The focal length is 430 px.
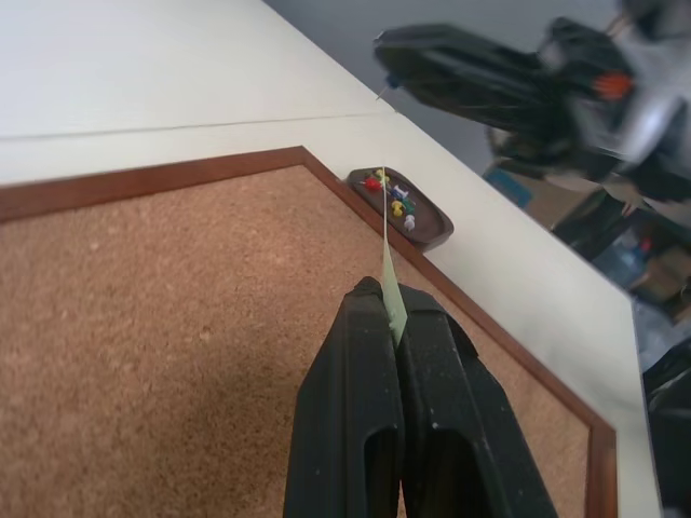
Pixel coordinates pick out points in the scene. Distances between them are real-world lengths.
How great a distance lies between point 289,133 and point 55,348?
27.3 centimetres

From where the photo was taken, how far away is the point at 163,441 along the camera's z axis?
0.13m

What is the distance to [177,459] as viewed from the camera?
13.0 cm

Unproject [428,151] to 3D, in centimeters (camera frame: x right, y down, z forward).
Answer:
(10.4, -13.9, 53.3)

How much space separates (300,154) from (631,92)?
0.21 meters

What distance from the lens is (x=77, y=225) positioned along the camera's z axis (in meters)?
0.17

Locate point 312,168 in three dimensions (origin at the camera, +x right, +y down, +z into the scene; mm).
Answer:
(-24, -68, 312)

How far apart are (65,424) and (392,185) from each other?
0.984ft

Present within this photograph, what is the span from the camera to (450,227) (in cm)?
37.1

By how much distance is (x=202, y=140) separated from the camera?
283 mm

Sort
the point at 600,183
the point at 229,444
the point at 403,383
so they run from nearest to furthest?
1. the point at 403,383
2. the point at 229,444
3. the point at 600,183

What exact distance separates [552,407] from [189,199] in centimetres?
24.6

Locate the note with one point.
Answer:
(385,243)

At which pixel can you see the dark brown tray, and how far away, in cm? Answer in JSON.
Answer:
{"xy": [427, 229], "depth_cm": 34.5}

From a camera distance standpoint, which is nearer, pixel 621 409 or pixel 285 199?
pixel 285 199

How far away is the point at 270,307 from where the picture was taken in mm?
196

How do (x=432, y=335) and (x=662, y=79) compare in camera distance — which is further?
(x=662, y=79)

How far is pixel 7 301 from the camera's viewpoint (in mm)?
136

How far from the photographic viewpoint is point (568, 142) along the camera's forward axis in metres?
0.19
